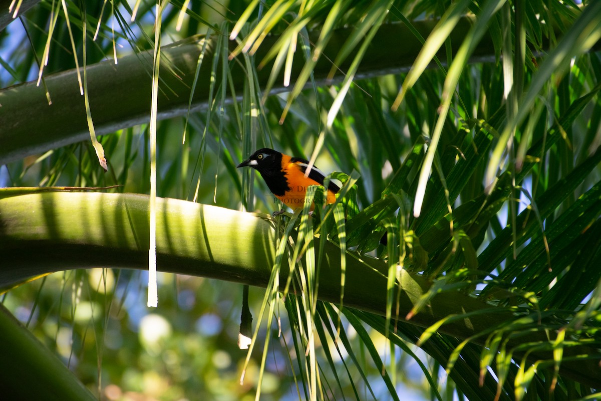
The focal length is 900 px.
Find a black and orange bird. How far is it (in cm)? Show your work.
Pixel: (288, 177)
Edge pixels: (249, 157), (334, 199)
Span in the image = √((334 - 249)² + (199 - 157)²) = 95 px
True span ≈ 13.5 cm
Depth = focal length · true span / span in the image = 900 · 13.5 / 95 = 127.9 cm
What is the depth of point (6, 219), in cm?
77.4
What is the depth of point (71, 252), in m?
0.768
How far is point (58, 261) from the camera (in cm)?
77.3
